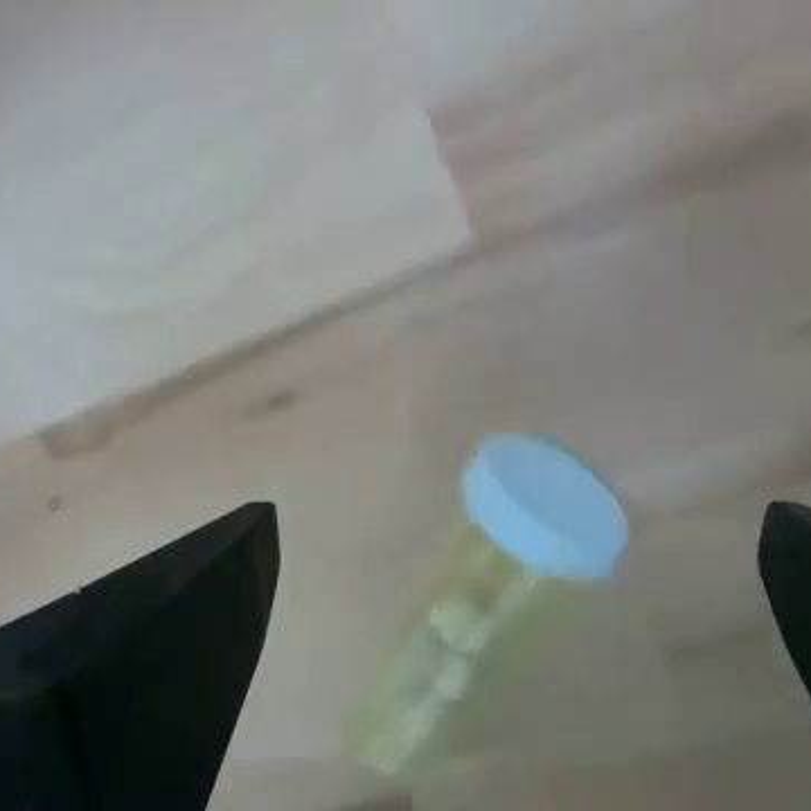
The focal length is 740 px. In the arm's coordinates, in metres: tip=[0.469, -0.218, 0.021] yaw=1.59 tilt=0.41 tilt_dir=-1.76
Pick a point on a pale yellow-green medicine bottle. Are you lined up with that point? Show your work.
Pale yellow-green medicine bottle: pixel (546, 528)
Spot straight below the gripper: (560, 485)
Gap right in the image ~ -0.002 m
Gap up in the image ~ -0.008 m
Image right, in the arm's axes = (cos(yaw), sin(yaw)) = (cos(1.59), sin(1.59)) = (-0.019, 1.000)
Image up, in the arm's axes = (-sin(yaw), cos(yaw)) = (-1.000, -0.019)
Move = gap right * image right + gap up * image up = -0.002 * (-0.019, 1.000) + (-0.008) * (-1.000, -0.019) = (0.008, -0.002) m
Goal = tip + move = (0.469, -0.218) + (0.008, -0.002) = (0.477, -0.220) m
Length of the move = sqrt(0.008**2 + (-0.002)**2) = 0.008 m
Lined up (within 0.02 m)? 0.008 < 0.02, so yes
